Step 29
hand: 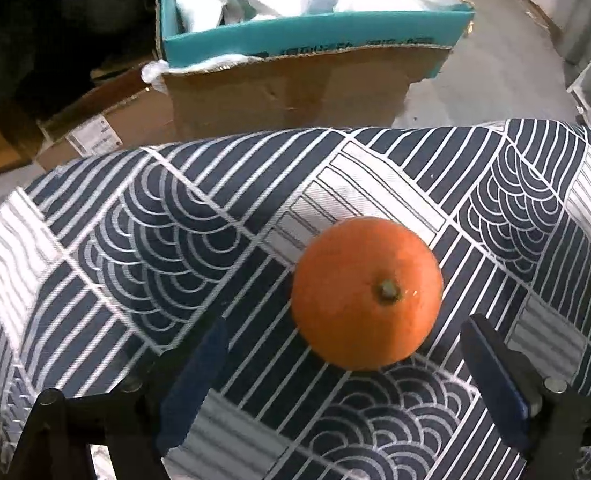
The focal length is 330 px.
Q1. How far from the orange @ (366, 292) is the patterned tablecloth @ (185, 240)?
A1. roughly 93mm

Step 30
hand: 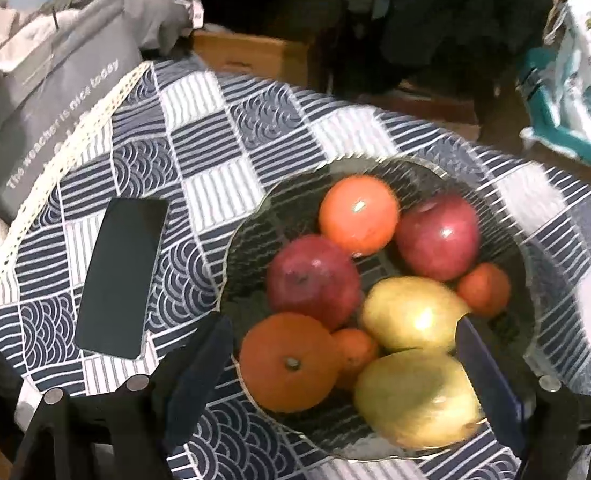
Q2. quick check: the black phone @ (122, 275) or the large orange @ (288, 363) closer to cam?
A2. The large orange is closer.

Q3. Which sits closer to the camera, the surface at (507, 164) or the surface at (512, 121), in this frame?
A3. The surface at (507, 164), by the look of it.

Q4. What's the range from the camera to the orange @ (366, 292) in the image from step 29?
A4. Estimated at 109mm.

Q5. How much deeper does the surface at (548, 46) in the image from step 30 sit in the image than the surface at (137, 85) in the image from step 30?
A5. Roughly 66mm.

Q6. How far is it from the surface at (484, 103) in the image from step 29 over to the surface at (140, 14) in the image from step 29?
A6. Looks like 805mm.

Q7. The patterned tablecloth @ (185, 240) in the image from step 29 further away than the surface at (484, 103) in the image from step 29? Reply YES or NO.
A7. NO

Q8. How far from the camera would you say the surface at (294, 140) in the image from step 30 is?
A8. About 330mm from the camera.

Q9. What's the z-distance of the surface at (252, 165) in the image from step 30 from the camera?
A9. Approximately 326mm.

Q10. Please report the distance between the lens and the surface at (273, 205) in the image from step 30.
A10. Depth: 300mm.

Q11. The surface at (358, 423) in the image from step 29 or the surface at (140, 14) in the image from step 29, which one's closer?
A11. The surface at (358, 423) in the image from step 29 is closest.

